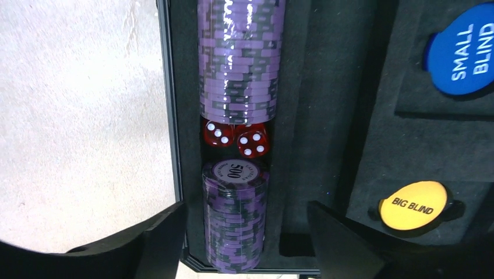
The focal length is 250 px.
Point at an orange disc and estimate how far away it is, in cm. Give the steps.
Location: (415, 203)
Edge pixels: (383, 223), (446, 189)
Size in the image = √((446 − 383)² + (223 − 189)²) = 72 px
Real size ≈ 4.8 cm
Distance from the camera = focal length × real size / size in the image = 250 × 4.8 / 72 = 16.7 cm
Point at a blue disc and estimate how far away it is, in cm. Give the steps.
Location: (466, 52)
Edge pixels: (459, 15), (459, 95)
Size in the image = 95 − 15 = 80 px
Real size ≈ 4.5 cm
Distance from the camera = focal length × real size / size in the image = 250 × 4.5 / 80 = 14.1 cm
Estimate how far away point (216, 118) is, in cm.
11.8
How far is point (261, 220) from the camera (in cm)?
15.6
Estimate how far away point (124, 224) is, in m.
0.230
